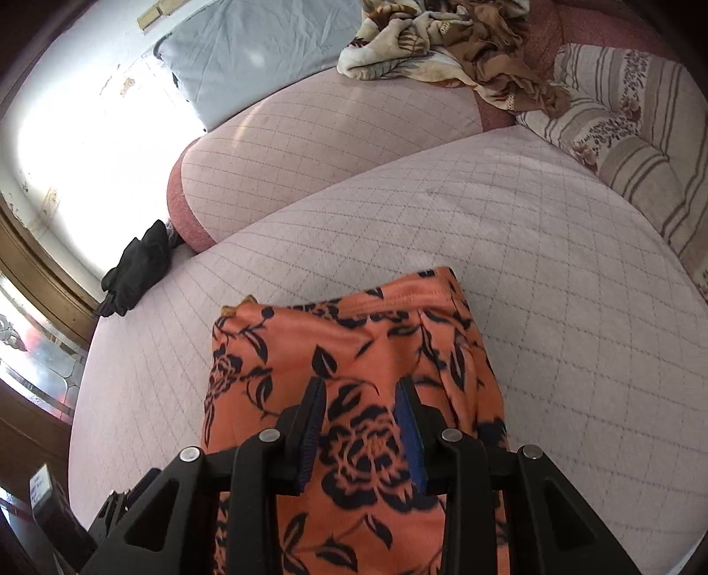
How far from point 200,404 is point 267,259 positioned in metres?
0.219

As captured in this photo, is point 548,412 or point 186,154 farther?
point 186,154

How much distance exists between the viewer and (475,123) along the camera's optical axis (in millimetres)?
402

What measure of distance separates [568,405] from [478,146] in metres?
0.421

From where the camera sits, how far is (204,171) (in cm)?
43.8

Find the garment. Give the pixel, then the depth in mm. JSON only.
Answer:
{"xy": [354, 350], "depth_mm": 190}

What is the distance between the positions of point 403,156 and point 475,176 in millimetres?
191

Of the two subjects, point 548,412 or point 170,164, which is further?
point 170,164

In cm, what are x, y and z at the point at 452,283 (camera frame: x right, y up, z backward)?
(7.3, 2.2, -20.4)

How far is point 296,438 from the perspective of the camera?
0.256ft

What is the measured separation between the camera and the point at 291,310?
21.0 centimetres

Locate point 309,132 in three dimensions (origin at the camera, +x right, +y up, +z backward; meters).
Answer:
(-0.087, 0.323, -0.409)

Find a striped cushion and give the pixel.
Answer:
(629,128)

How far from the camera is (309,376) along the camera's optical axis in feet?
0.609

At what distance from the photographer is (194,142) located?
1.654 ft

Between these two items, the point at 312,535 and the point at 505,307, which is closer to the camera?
the point at 312,535

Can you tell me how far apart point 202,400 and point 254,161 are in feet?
1.379

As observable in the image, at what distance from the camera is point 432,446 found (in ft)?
0.235

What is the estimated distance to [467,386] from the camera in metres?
0.138
